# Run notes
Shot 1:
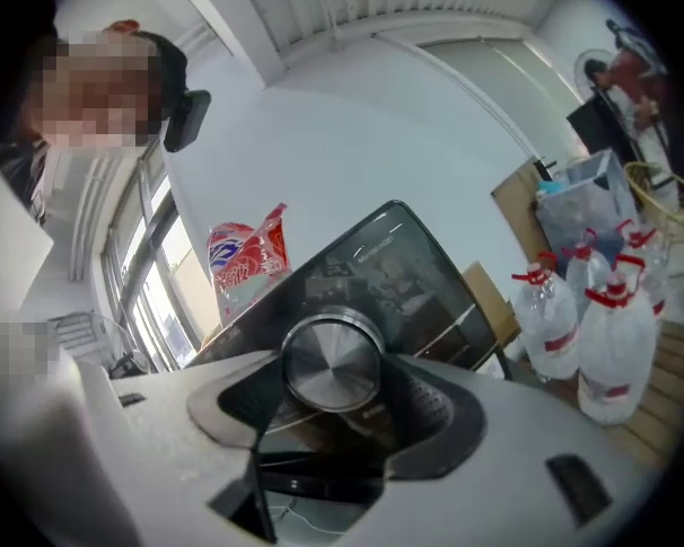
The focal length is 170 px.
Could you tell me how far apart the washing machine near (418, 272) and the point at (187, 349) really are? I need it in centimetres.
237.6 centimetres

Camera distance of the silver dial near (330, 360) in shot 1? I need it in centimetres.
9.0 centimetres

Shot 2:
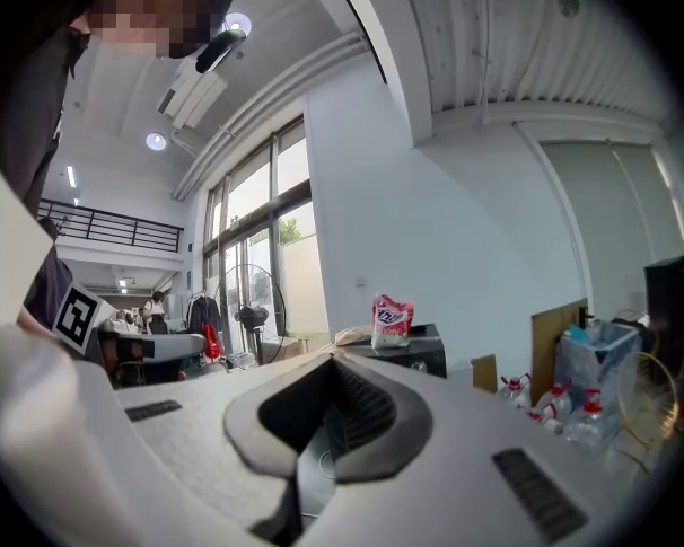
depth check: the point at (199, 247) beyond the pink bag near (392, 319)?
yes

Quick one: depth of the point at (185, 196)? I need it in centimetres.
355.5 centimetres

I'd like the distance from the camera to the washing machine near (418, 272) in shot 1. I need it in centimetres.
11.5 centimetres

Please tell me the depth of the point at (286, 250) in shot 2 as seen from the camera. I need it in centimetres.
232.7 centimetres

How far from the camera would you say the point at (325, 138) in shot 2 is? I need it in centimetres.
175.8 centimetres

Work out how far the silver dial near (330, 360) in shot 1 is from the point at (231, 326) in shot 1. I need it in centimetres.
7.8 centimetres

